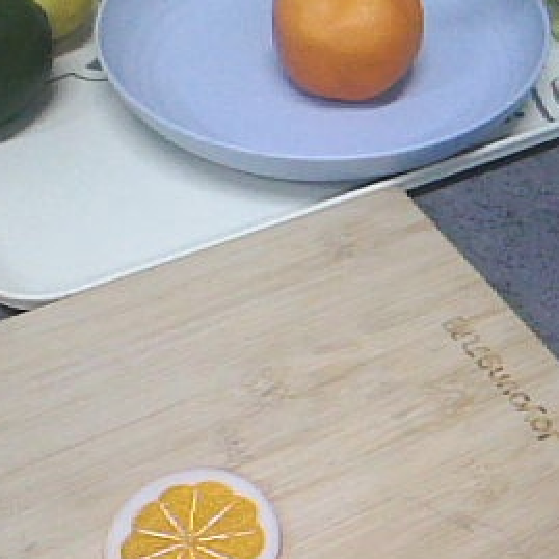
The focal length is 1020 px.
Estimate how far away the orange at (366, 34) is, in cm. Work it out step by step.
Real span ~ 7.0 cm
Edges: (275, 34), (420, 34)
Span in the image = 420 - 275 = 145 px
Distance from the camera = focal length * real span / span in the image = 1020 * 7.0 / 145 = 49.2 cm
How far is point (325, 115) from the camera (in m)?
0.514
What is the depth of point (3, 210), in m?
0.463
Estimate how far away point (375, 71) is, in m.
0.486
